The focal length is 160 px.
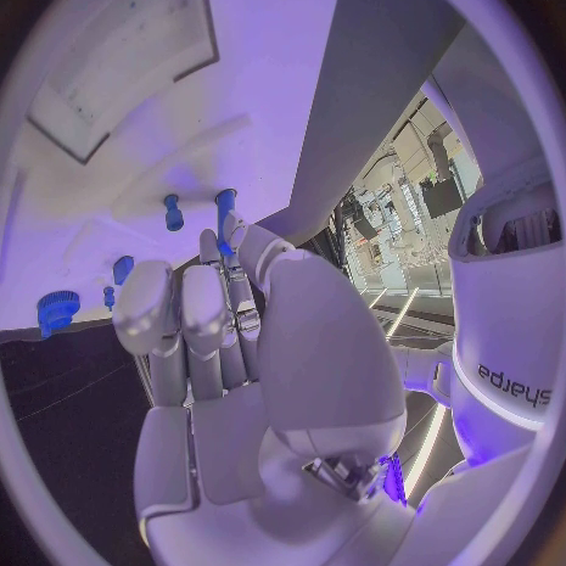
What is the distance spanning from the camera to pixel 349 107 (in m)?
0.11

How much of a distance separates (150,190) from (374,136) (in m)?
0.26

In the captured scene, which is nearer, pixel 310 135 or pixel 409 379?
pixel 310 135

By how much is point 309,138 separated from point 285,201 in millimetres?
108

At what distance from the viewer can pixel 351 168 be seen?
0.23 metres

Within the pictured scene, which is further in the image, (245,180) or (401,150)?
(401,150)

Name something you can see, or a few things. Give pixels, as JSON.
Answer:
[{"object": "blue gear", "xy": [57, 312]}, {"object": "blue peg", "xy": [225, 209]}]

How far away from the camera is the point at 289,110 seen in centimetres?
9.4

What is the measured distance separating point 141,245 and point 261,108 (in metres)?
0.14

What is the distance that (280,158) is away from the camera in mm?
141

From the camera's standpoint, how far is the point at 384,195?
2.60 m

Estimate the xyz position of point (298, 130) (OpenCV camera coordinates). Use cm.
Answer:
(1.5, -10.5, 11.8)

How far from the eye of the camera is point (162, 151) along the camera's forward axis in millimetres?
68

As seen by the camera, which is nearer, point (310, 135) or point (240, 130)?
point (240, 130)

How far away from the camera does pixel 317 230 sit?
0.58m

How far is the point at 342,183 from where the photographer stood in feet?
0.91

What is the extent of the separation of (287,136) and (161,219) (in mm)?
123

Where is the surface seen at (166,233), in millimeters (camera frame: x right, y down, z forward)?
(-114, -39, 133)
